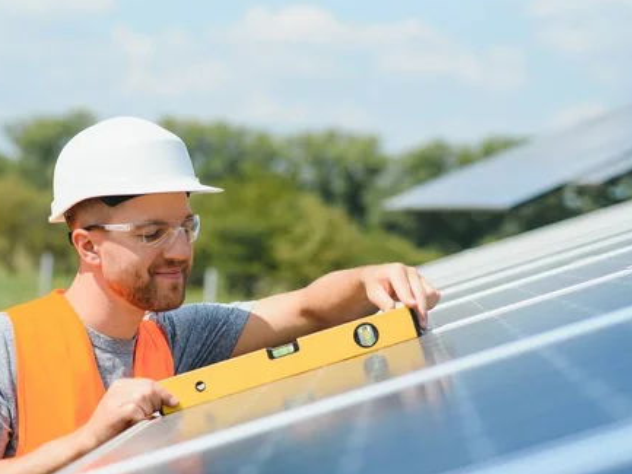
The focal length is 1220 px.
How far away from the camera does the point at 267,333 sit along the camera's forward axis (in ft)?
13.0

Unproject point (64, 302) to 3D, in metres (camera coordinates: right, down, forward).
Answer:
(-0.68, 0.18, 3.29)

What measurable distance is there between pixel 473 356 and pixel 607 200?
137 feet

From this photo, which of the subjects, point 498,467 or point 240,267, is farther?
point 240,267

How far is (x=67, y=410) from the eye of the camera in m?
3.07

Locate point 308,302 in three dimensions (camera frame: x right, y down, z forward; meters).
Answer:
(-0.02, 0.20, 3.78)

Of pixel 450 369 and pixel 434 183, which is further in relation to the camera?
pixel 434 183

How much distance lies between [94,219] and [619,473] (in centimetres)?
229

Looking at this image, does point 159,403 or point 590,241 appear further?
point 590,241

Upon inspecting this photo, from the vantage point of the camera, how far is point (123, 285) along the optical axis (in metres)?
3.19

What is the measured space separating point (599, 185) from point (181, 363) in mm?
8930

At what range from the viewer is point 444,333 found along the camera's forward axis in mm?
2942

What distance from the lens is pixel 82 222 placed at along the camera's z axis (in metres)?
3.24

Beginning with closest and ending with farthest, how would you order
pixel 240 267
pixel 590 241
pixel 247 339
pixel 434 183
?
1. pixel 247 339
2. pixel 590 241
3. pixel 434 183
4. pixel 240 267

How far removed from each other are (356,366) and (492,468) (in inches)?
55.7

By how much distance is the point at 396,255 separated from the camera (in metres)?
63.1

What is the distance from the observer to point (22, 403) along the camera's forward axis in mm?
3010

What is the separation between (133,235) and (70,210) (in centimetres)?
23

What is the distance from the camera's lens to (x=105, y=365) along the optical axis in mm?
3313

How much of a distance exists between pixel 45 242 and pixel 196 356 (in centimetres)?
6757

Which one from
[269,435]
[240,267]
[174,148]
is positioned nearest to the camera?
[269,435]

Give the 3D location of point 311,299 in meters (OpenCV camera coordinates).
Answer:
(-0.01, 0.19, 3.75)

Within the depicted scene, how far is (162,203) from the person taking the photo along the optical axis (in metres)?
3.18
